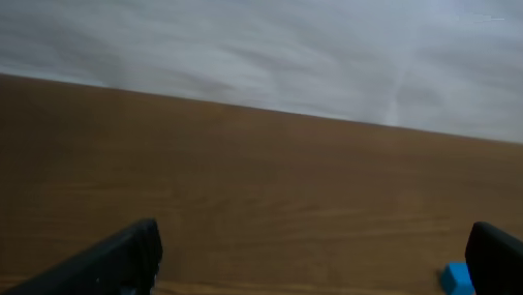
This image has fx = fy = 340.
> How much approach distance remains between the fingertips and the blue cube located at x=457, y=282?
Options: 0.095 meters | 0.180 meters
0.180 meters
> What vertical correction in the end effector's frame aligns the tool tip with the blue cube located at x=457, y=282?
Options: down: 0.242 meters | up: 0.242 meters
down: 0.242 meters
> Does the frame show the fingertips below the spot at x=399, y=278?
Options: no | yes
no
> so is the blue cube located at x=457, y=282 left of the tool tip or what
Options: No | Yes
No
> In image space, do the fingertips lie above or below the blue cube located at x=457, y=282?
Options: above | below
above
